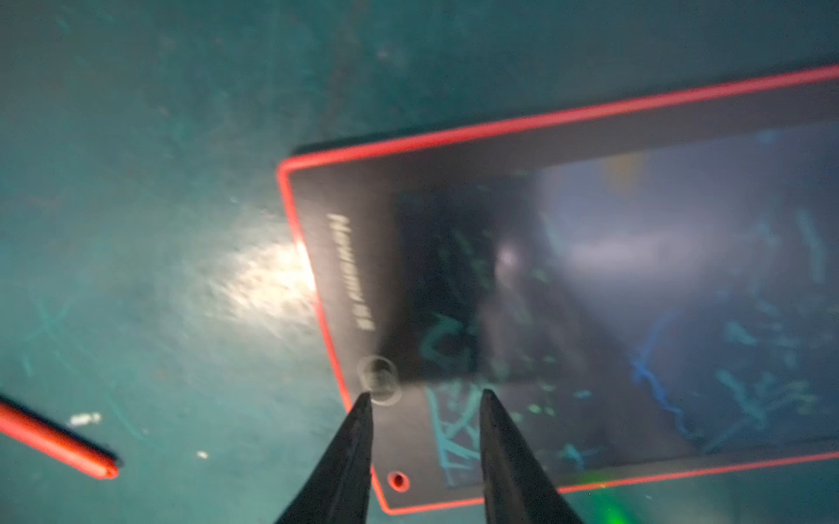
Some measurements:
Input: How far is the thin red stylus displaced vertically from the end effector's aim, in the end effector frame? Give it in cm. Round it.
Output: 3 cm down in the tool frame.
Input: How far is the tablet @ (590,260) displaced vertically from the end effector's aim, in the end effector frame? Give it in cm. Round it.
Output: 4 cm up in the tool frame.
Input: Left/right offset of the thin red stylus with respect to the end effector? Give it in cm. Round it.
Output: Approximately 13 cm to the left.
